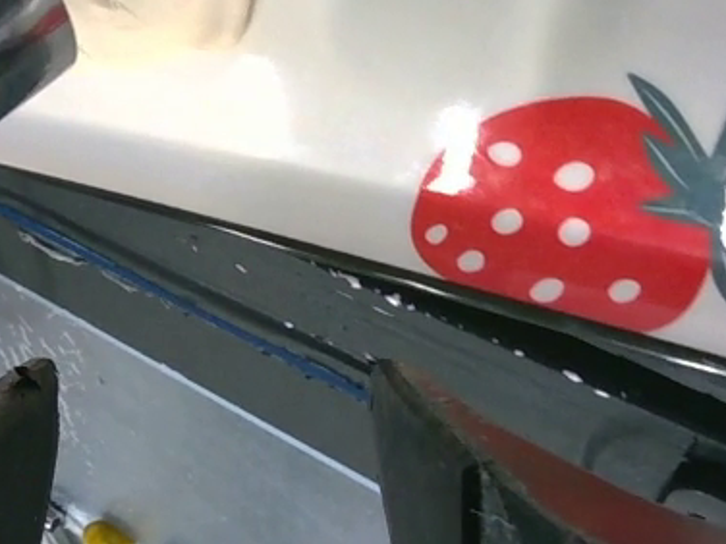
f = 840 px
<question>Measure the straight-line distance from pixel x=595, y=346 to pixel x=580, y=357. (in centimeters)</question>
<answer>1.1 centimetres.</answer>
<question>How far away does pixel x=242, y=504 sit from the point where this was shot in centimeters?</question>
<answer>46.6 centimetres.</answer>
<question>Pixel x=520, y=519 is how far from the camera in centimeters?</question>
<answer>8.0 centimetres.</answer>
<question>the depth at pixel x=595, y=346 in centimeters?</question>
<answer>23.8 centimetres.</answer>
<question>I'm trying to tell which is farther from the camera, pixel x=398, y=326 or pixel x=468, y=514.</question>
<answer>Pixel x=398, y=326.</answer>
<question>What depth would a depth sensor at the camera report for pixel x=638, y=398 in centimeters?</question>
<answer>24.7 centimetres.</answer>
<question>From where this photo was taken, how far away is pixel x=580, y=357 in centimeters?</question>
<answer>24.8 centimetres.</answer>
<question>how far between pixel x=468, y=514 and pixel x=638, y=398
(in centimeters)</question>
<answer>16.8 centimetres.</answer>
